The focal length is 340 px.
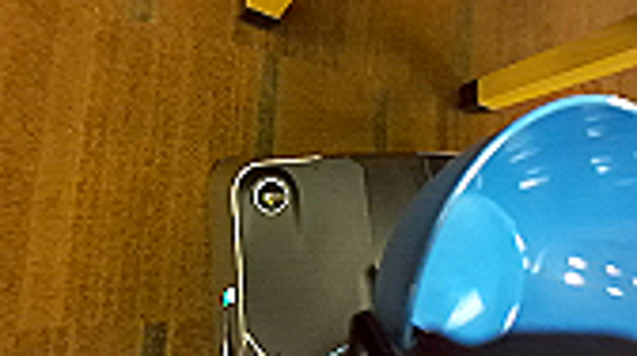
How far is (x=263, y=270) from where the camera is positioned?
1.690 ft

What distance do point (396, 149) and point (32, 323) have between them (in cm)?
91.1

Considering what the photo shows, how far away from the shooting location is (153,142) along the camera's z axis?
0.743m

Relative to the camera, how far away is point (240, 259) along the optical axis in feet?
1.658

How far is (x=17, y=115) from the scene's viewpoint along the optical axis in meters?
0.660

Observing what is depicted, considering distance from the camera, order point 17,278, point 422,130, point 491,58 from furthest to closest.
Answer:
1. point 491,58
2. point 422,130
3. point 17,278

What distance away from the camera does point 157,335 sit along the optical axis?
28.44 inches

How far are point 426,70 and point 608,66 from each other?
0.433 meters

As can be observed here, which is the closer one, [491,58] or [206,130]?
[206,130]

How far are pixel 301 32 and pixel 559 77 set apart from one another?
66.0 centimetres

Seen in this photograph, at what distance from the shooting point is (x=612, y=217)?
167mm

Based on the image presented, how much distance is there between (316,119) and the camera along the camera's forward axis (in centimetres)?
89.6

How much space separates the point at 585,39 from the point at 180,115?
96.4 centimetres

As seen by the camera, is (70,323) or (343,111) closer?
(70,323)

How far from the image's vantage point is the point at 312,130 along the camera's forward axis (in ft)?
2.920

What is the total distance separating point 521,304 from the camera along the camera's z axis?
18.4 centimetres

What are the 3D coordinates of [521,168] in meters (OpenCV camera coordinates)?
(0.098, -0.005, 0.165)

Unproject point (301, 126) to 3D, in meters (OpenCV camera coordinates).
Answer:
(-0.043, -0.131, 0.878)

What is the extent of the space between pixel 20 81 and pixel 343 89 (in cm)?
69.8

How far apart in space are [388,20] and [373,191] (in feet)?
1.988

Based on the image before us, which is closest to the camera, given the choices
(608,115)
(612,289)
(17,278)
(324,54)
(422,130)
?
(608,115)

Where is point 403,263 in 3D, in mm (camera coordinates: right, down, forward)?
(33, 33, 132)

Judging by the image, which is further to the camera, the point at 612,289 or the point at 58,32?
the point at 58,32
